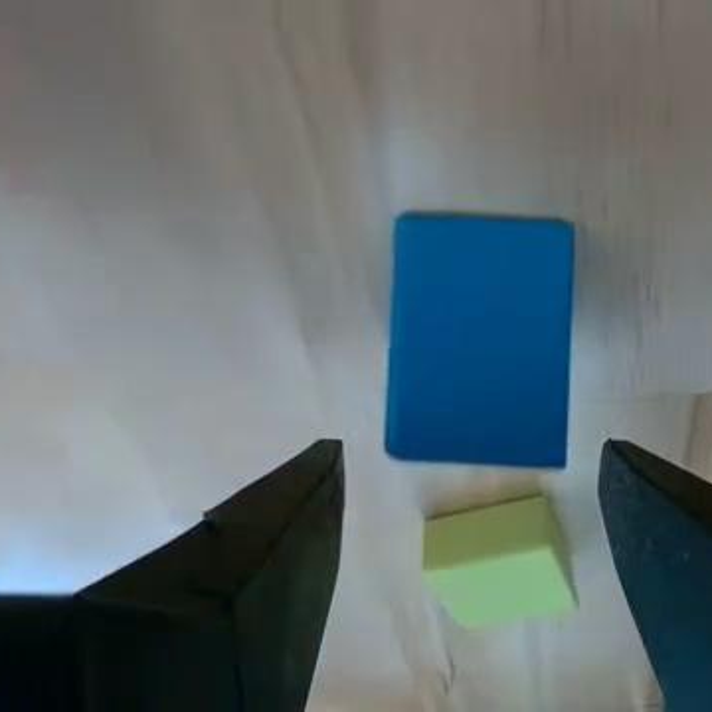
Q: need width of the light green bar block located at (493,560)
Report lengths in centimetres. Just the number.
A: 3.3
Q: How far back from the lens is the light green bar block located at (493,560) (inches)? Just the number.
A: 5.7
